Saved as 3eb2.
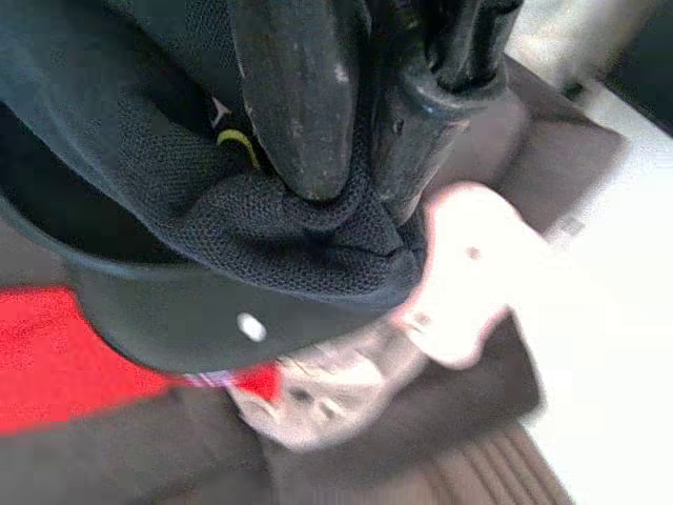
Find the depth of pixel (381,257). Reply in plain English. The estimated depth of pixel (381,257) from the camera is 0.081 m.
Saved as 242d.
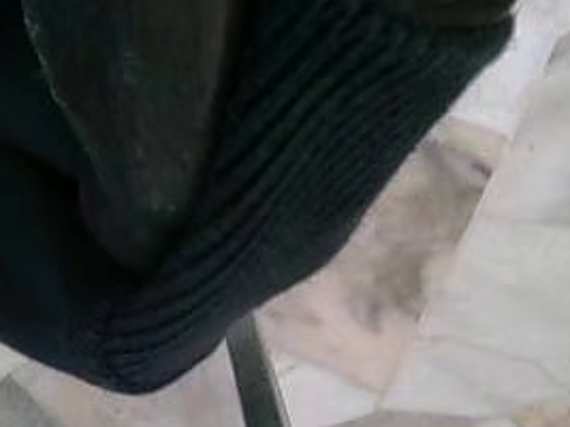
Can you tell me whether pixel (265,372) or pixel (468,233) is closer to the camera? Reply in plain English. For pixel (265,372) versus pixel (468,233), closer to the camera is pixel (265,372).
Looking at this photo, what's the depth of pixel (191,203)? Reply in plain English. The distance between the camera and pixel (191,203) comes out to 0.074 m.
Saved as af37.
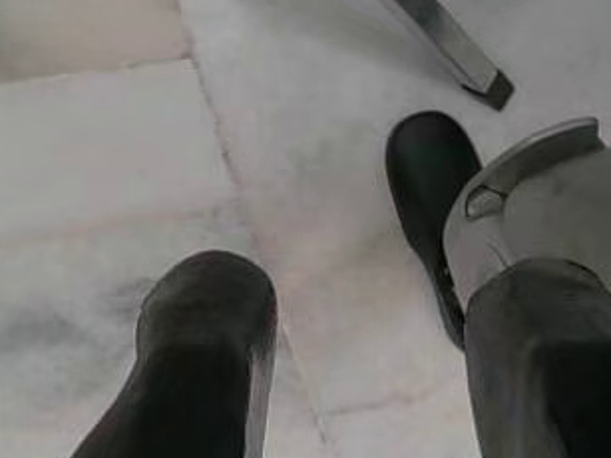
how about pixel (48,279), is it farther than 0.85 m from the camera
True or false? False.
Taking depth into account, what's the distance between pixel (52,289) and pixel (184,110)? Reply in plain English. Pixel (52,289) and pixel (184,110) are 0.163 m apart.
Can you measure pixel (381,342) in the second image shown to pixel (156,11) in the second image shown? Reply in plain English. As the crow flies, pixel (381,342) in the second image shown to pixel (156,11) in the second image shown is 0.925 m.
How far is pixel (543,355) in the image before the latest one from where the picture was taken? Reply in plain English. In camera coordinates, pixel (543,355) in the image before the latest one has a depth of 1.052 m.
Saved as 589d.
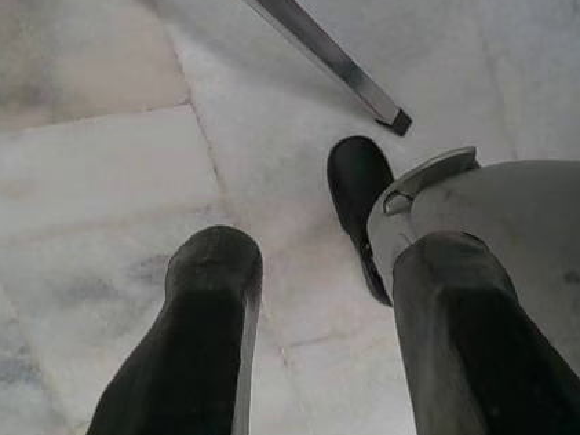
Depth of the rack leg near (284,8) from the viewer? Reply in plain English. The distance from the camera to the rack leg near (284,8) is 0.358 m.
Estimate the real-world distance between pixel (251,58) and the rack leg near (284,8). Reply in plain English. The Euclidean distance from pixel (251,58) to the rack leg near (284,8) measures 0.206 m.
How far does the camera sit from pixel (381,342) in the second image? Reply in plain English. The depth of pixel (381,342) in the second image is 0.986 m.
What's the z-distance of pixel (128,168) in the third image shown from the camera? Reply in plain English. The estimated depth of pixel (128,168) in the third image shown from the camera is 0.574 m.
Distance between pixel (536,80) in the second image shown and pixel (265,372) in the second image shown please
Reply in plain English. The distance separating pixel (536,80) in the second image shown and pixel (265,372) in the second image shown is roughly 0.575 m.
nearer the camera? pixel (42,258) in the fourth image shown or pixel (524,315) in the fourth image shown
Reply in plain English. Of pixel (42,258) in the fourth image shown and pixel (524,315) in the fourth image shown, the one in front from the camera's view is pixel (524,315) in the fourth image shown.
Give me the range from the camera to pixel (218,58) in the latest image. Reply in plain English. The camera is separated from pixel (218,58) in the latest image by 0.560 m.
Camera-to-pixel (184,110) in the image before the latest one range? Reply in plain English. From where the picture was taken, pixel (184,110) in the image before the latest one is about 0.568 m away.
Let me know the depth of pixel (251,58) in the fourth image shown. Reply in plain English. Looking through the camera, pixel (251,58) in the fourth image shown is about 0.560 m away.
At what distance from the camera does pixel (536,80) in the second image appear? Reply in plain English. The camera is separated from pixel (536,80) in the second image by 0.857 m.
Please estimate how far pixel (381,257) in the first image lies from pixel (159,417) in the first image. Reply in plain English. Pixel (381,257) in the first image and pixel (159,417) in the first image are 0.929 m apart.
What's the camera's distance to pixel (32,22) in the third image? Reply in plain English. From where the picture was taken, pixel (32,22) in the third image is about 0.562 m away.
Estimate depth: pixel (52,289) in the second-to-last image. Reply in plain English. The range from the camera to pixel (52,289) in the second-to-last image is 0.586 m.
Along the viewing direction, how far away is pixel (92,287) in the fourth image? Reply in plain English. Measured from the camera, pixel (92,287) in the fourth image is 0.592 m away.
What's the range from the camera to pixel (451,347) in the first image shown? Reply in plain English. The estimated depth of pixel (451,347) in the first image shown from the camera is 0.886 m.
